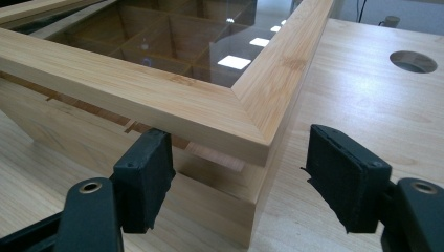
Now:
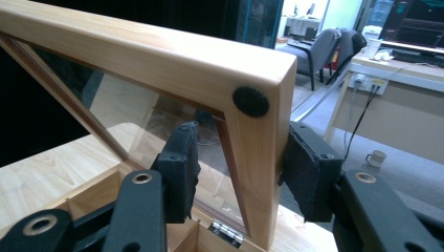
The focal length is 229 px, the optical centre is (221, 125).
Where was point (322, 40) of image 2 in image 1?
out of view
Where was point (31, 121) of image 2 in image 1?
hidden
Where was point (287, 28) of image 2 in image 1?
out of view
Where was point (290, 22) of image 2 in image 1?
out of view
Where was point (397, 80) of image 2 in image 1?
out of view
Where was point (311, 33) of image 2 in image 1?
out of view
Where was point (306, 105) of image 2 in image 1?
out of view
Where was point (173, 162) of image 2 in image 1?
on the gripper
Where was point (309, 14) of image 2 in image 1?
out of view
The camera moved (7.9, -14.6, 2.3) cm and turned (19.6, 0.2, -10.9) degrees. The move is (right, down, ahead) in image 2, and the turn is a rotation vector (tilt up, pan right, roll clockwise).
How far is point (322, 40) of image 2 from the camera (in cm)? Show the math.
In image 1: out of view, so can't triangulate
Depth by eye ≈ 275.3 cm
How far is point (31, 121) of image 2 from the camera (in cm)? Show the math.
In image 1: hidden, so can't triangulate
Depth by eye ≈ 90.6 cm
